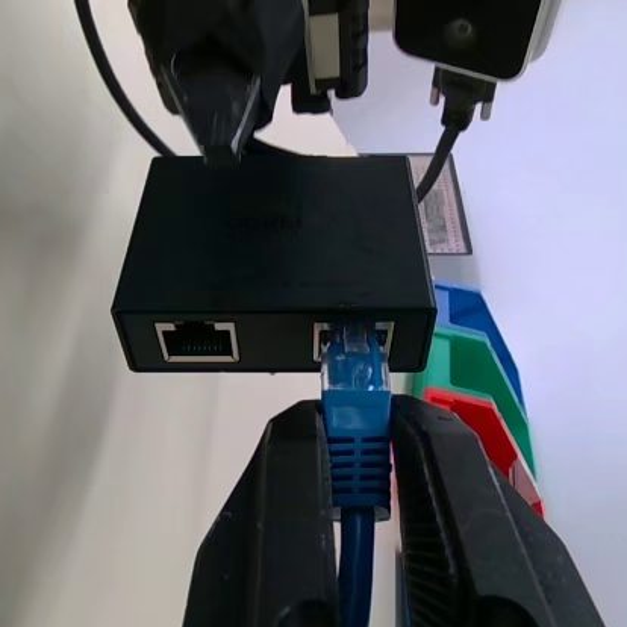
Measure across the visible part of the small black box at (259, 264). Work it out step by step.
True span ≈ 6.3 cm
Edges: (124, 264), (426, 264)
Span in the image = 426 - 124 = 302 px
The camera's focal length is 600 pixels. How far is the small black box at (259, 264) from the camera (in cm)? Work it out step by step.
Distance from the camera = focal length * true span / span in the image = 600 * 6.3 / 302 = 12.5 cm
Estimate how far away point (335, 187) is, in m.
0.14
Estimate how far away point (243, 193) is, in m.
0.13
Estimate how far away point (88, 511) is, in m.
0.24
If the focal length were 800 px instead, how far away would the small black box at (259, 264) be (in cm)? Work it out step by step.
Distance from the camera = focal length * true span / span in the image = 800 * 6.3 / 302 = 16.7 cm
